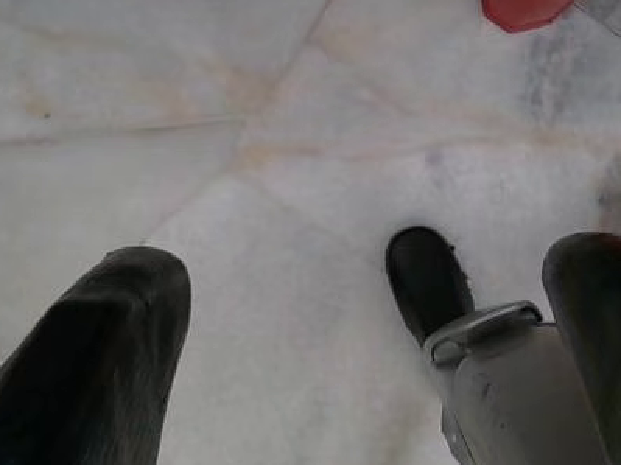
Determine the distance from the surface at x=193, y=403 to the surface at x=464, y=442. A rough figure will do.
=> 40 centimeters.
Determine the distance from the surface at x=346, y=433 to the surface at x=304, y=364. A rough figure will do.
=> 8 centimeters.
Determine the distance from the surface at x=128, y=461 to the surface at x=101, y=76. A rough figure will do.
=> 63 centimeters.
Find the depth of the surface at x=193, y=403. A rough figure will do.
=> 66 centimeters.
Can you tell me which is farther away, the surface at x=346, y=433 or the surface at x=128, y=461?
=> The surface at x=346, y=433.
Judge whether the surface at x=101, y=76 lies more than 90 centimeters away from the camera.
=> No.
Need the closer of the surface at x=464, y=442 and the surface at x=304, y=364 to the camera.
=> The surface at x=464, y=442.
